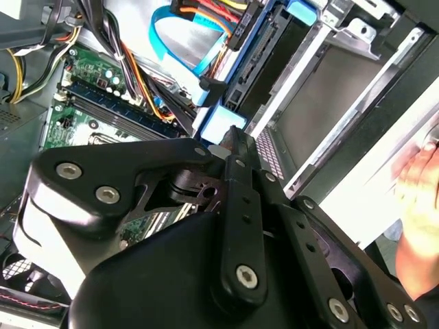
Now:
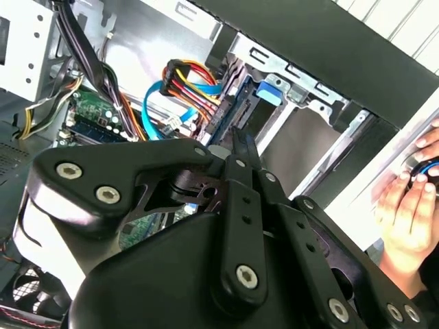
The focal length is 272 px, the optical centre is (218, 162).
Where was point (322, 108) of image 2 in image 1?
[363, 30]
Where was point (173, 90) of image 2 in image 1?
[186, 6]
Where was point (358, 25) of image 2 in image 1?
out of view
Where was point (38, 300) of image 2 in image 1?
[31, 280]
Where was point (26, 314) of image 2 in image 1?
[17, 294]
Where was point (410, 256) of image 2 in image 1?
[433, 236]
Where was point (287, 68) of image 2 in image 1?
out of view
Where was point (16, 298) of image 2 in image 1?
[6, 277]
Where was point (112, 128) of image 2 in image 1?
[112, 90]
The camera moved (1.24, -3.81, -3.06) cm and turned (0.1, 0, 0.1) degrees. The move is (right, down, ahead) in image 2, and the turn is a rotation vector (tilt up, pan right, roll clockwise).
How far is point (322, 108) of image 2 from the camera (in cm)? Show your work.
Same point in image 1: (363, 30)
Lens distortion: small
Without the rotation = (363, 30) rotated by (-0.1, 0, -0.1) degrees = (363, 30)
Disparity in y = 30 - 108 = -78 px
Pixels from centre = 30 - 162 = -132 px
Depth = (focal length * move down - pixels from centre * move ahead) / disparity = (272 * (-3.81) - (-132) * (-3.06)) / (-78) = (-1036.32 - 403.92) / (-78) = -1440.24 / (-78) = 18.5 cm
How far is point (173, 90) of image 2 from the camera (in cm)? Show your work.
Same point in image 1: (186, 6)
Lens distortion: small
Without the rotation = (186, 6) rotated by (-0.1, 0, -0.1) degrees = (186, 7)
Disparity in y = 7 - 90 = -83 px
Pixels from centre = 7 - 162 = -155 px
Depth = (focal length * move down - pixels from centre * move ahead) / disparity = (272 * (-3.81) - (-155) * (-3.06)) / (-83) = (-1036.32 - 474.3) / (-83) = -1510.62 / (-83) = 18.2 cm
